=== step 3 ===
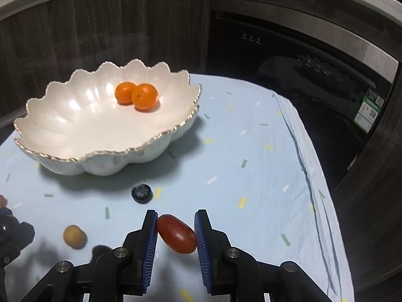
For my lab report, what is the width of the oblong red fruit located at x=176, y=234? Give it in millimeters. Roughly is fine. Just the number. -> 18
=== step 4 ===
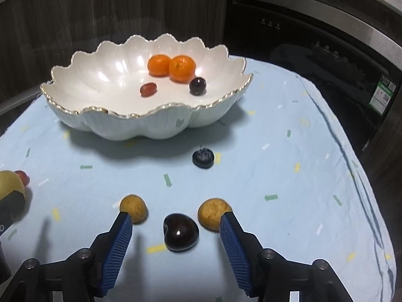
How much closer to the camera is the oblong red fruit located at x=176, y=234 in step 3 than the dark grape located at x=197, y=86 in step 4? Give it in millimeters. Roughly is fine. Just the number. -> 163
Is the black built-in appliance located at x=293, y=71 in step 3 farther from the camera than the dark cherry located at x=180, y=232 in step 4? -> Yes.
